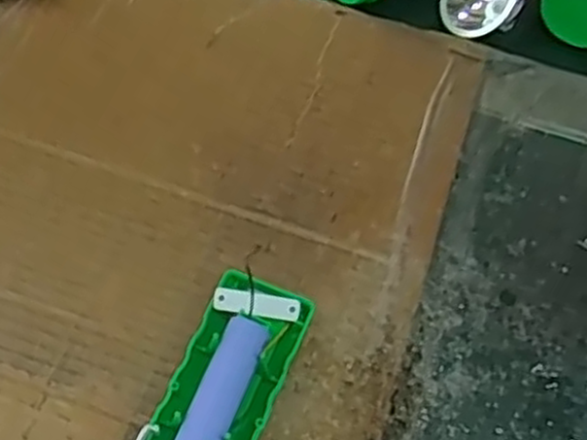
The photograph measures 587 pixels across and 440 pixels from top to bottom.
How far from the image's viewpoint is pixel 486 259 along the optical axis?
360 mm

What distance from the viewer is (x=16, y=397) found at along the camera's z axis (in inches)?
12.28

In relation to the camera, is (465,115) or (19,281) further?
(465,115)

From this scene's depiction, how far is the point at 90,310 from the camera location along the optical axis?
13.04 inches

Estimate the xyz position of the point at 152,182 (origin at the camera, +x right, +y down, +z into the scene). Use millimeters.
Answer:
(-66, -18, 359)

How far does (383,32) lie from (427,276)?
129mm

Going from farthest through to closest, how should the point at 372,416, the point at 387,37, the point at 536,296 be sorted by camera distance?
the point at 387,37, the point at 536,296, the point at 372,416

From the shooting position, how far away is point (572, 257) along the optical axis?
0.363m

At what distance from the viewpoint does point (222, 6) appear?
397 millimetres

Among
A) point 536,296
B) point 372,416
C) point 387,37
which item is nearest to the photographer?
point 372,416

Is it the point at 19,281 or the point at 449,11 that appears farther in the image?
the point at 449,11

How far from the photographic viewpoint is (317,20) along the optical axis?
0.397m

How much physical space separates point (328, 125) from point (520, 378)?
0.144 m

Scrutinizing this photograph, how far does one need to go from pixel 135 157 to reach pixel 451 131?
15.1 cm

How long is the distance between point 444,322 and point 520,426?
5.3 centimetres

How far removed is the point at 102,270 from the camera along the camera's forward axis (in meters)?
0.339

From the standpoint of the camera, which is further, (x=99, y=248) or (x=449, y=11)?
(x=449, y=11)

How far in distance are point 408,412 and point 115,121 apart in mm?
191

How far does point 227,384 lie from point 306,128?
13.6cm

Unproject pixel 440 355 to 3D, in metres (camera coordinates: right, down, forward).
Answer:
(0.064, 0.059, 0.341)

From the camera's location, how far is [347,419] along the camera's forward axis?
0.321 metres

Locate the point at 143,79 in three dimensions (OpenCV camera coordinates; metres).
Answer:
(-0.074, -0.069, 0.381)

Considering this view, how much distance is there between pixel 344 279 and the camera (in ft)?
1.137
